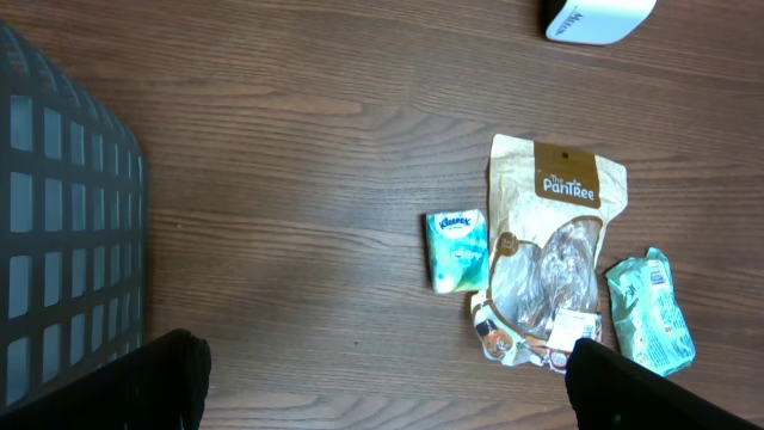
[INFO] claw tip to the tan snack bag at (552, 239) distance: 325 millimeters
[INFO] end effector to the small tissue pack at (457, 250) axial: 239 millimeters
[INFO] the black basket at (60, 239) forward offset from the gripper tips along the gripper's axis: 104 millimeters
[INFO] the black basket at (60, 239) lateral position vs fingertips: left: 170 millimeters
